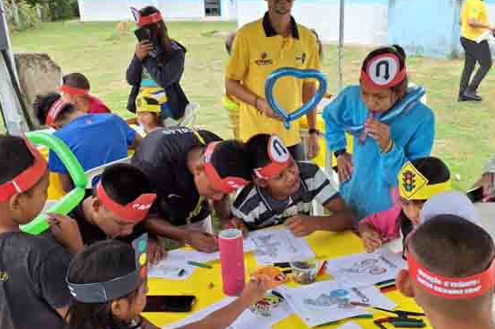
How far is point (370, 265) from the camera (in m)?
2.05
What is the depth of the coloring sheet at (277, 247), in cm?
225.3
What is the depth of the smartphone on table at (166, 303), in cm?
181.2
